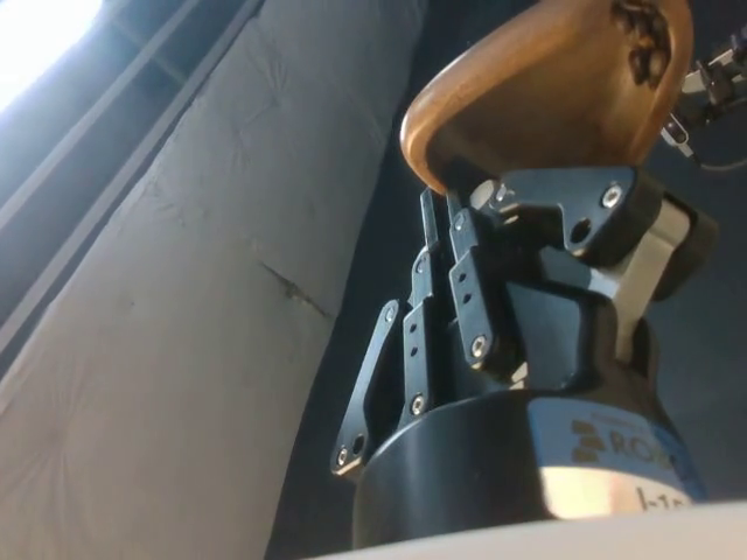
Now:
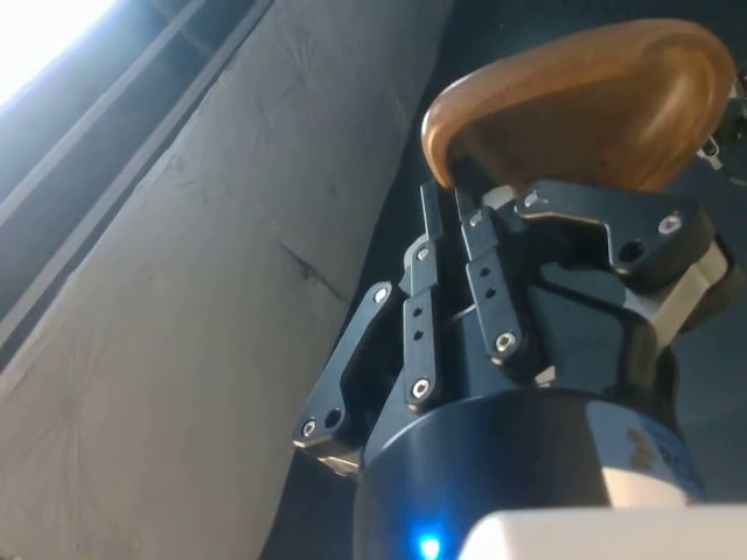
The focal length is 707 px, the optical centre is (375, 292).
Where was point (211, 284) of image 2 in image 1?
[194, 307]
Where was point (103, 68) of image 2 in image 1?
[75, 98]
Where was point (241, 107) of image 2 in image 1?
[215, 131]
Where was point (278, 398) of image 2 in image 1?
[267, 419]
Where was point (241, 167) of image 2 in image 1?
[218, 190]
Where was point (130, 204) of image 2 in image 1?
[107, 231]
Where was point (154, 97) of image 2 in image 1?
[128, 124]
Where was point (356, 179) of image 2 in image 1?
[335, 196]
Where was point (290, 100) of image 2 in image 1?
[264, 122]
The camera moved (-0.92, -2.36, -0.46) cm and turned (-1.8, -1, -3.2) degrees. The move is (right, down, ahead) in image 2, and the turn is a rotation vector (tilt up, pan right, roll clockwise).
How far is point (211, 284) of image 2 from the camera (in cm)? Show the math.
Match in image 1: (194, 307)
Lens distortion: small
Corrected for the turn = (194, 307) rotated by (1.8, 1, 3.2) degrees = (207, 275)
Shift in y = 275 - 284 = -9 px, too small to triangulate
Depth ~ 204.1 cm
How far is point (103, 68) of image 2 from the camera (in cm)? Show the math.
Match in image 1: (75, 98)
Lens distortion: small
Corrected for the turn = (75, 98) rotated by (1.8, 1, 3.2) degrees = (99, 59)
Shift in y = 59 - 68 = -9 px, too small to triangulate
Depth ~ 203.9 cm
